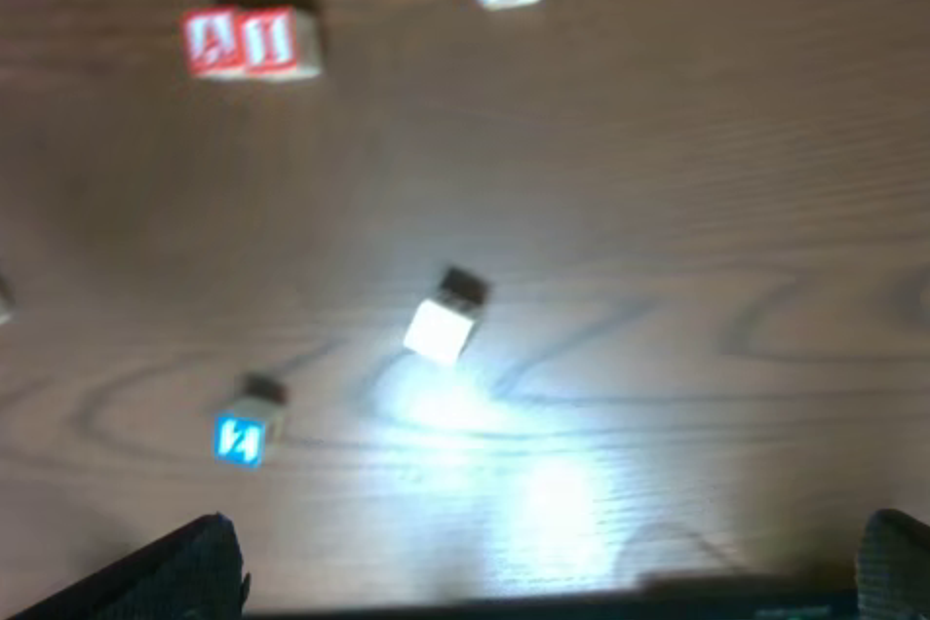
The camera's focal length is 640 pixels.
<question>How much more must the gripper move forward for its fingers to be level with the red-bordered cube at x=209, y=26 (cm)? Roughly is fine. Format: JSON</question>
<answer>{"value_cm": 29}</answer>
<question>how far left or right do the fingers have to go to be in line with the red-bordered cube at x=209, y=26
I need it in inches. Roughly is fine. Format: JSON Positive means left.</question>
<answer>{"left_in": 7}</answer>
